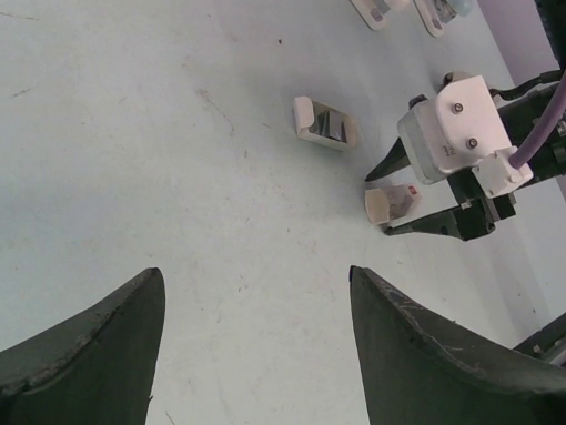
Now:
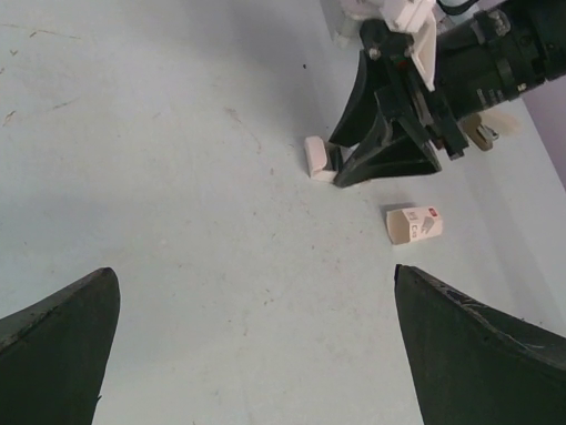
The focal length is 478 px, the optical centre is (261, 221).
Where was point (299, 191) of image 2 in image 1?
[273, 173]
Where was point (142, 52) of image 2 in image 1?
[106, 32]
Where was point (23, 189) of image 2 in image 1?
out of view
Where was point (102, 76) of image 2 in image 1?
[64, 59]
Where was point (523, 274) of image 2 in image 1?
[503, 248]
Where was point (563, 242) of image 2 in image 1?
[544, 213]
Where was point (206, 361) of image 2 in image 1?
[179, 350]
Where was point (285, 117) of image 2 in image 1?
[260, 96]
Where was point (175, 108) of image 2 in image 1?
[143, 91]
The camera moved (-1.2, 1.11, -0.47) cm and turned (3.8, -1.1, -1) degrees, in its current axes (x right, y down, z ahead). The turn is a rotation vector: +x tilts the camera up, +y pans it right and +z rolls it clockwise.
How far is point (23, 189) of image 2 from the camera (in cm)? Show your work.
Match in image 1: out of view, so can't triangulate
Depth ≈ 24.1 cm
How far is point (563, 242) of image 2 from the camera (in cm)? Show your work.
Match in image 1: (544, 213)
Lens distortion: small
Corrected for the turn = (544, 213) rotated by (-3.8, 1.1, 1) degrees = (557, 250)
Shift in y = 250 - 242 = 8 px, too small to triangulate
Depth ≈ 63.9 cm
